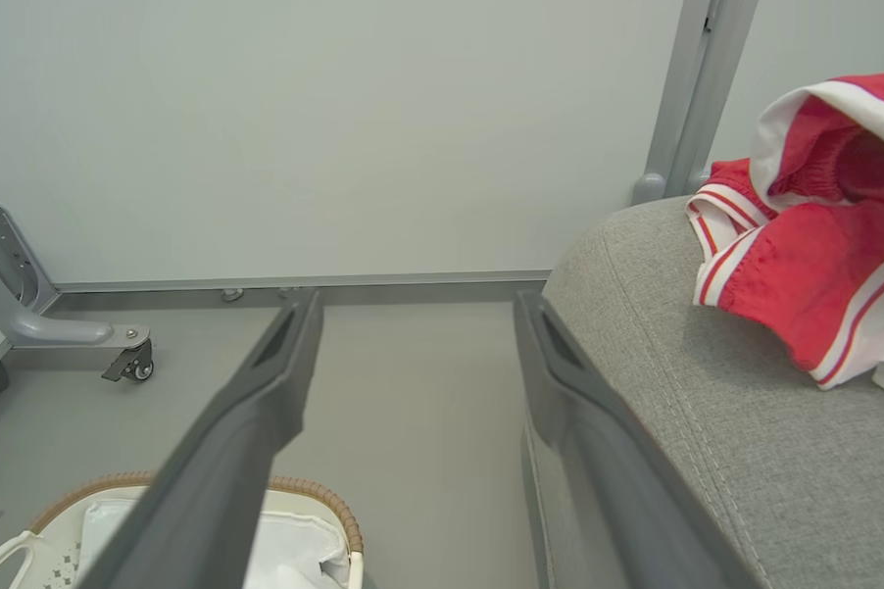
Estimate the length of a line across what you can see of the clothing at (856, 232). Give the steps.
Actual size: about 13.5 cm
Edge pixels: (856, 75), (856, 376)
Apparent size = 376 - 75 = 301 px
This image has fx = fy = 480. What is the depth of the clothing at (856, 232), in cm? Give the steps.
Depth = focal length * actual size / apparent size = 480 * 13.5 / 301 = 21.5 cm
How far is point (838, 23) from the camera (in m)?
0.528
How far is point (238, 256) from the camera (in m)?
0.770
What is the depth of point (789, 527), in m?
0.189
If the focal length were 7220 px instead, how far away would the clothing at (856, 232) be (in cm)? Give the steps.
Depth = focal length * actual size / apparent size = 7220 * 13.5 / 301 = 323.8 cm
